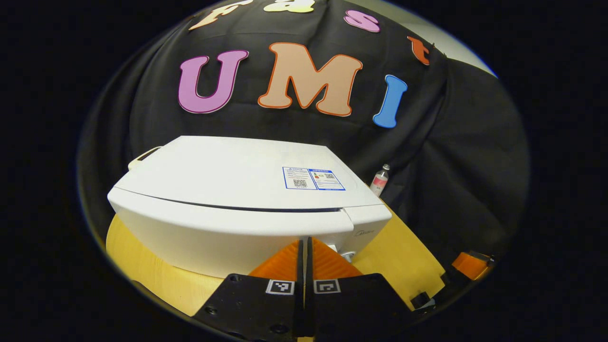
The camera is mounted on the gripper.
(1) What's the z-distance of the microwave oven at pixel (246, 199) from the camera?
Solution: Maybe 5.7 in.
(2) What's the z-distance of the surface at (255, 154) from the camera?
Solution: Maybe 9.7 in.
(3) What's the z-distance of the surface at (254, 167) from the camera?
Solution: Maybe 8.1 in.
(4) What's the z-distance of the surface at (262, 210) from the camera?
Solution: Maybe 5.6 in.
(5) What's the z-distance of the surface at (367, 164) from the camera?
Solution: Maybe 26.1 in.
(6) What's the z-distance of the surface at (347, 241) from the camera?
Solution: Maybe 6.8 in.
